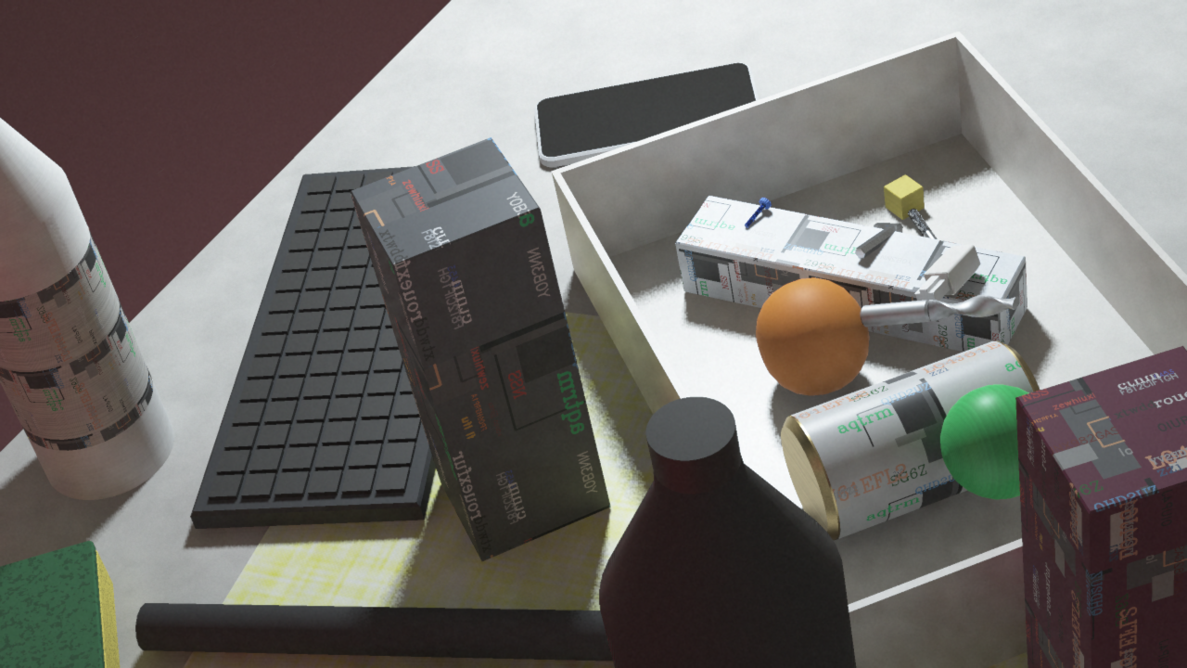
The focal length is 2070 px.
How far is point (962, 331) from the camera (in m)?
1.125
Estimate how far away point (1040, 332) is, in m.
1.137
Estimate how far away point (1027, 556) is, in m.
0.880
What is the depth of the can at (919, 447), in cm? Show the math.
Real span: about 6.4 cm
Edges: (894, 378), (939, 500)
Span in pixels = sqrt((939 - 894)^2 + (500 - 378)^2) = 130 px
Distance = focal length * real span / span in pixels = 2070 * 6.4 / 130 = 101.9 cm
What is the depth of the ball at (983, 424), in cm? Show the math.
Real span: about 5.1 cm
Edges: (977, 494), (987, 386)
Span in pixels = sqrt((987 - 977)^2 + (494 - 386)^2) = 108 px
Distance = focal length * real span / span in pixels = 2070 * 5.1 / 108 = 97.8 cm
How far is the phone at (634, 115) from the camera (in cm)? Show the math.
Real span: about 14.5 cm
Edges: (537, 135), (756, 91)
Span in pixels = sqrt((756 - 537)^2 + (135 - 91)^2) = 223 px
Distance = focal length * real span / span in pixels = 2070 * 14.5 / 223 = 134.6 cm
